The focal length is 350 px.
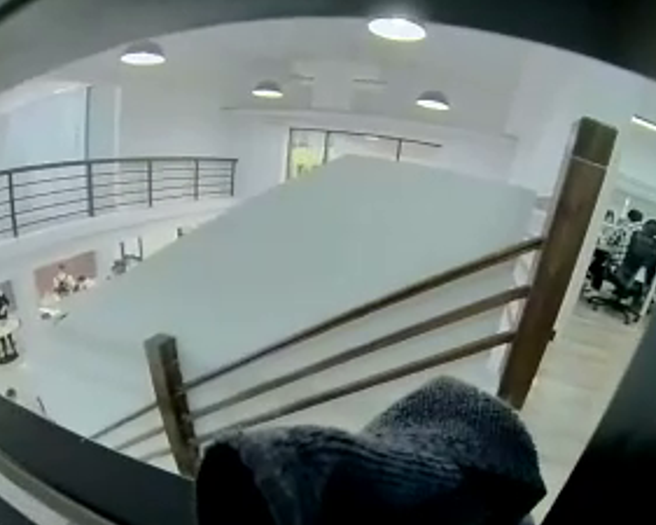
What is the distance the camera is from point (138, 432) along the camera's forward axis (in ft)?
8.548

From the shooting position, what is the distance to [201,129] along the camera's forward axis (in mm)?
7631

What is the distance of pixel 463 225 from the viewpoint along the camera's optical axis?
4.691 ft

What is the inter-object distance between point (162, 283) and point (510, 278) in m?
1.916

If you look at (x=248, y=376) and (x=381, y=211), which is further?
(x=248, y=376)

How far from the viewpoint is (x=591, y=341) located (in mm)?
2341

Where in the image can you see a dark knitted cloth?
[377,479]

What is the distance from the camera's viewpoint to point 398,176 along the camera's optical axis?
59.89 inches

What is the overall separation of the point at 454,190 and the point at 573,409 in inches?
49.02

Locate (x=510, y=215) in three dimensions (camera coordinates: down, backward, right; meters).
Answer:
(-0.224, -1.346, 0.713)

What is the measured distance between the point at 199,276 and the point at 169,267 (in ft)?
0.760

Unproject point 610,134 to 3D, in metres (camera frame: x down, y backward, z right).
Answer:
(-0.541, -1.043, 0.945)

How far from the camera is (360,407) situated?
1.723 metres

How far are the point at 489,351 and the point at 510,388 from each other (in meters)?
0.199

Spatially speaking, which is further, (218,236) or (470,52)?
(470,52)

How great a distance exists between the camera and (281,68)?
20.892 ft

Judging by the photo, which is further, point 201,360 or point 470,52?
point 470,52

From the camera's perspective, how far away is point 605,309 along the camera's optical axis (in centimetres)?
328.9
